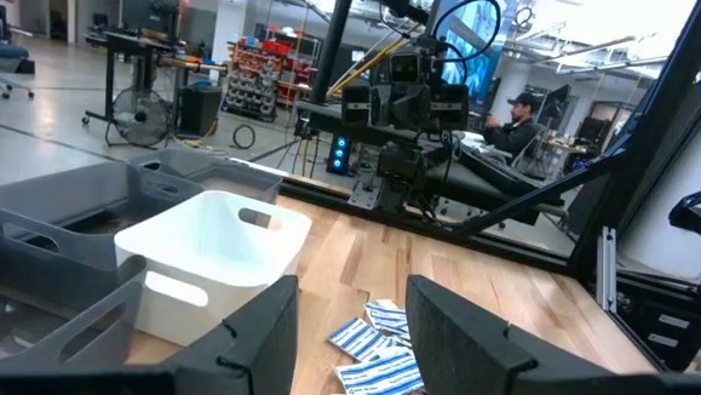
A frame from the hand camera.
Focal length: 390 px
How far must I translate sideways so my jaws align with the grey bin at (29, 309)?
[A] right: 9.7 inches
[B] left: 9.7 inches
B
How far is the blue-striped packet at (355, 338) from the end effector fingertips?
[A] 75.1 inches
[B] 20.5 inches
[C] 39.2 inches
[D] 10.7 inches
D
How far forward until the jaws are level with the white bin at (218, 258)?
[A] 26.3 inches
[B] 12.5 inches
[C] 2.8 inches
[D] 6.0 inches
B
fingertips to the grey bin at (29, 309), forward component along the gripper's axis only?
[A] 12.9 inches
[B] 7.0 inches
[C] 23.6 inches
B
How much do the fingers need to go left or right to get in line with the white bin at (218, 258)?
[A] left: 4.9 inches
[B] right: 4.9 inches
A
in gripper frame, up/down to the grey bin at (29, 309)?
[A] up: 4.8 inches
[B] down: 4.8 inches
B
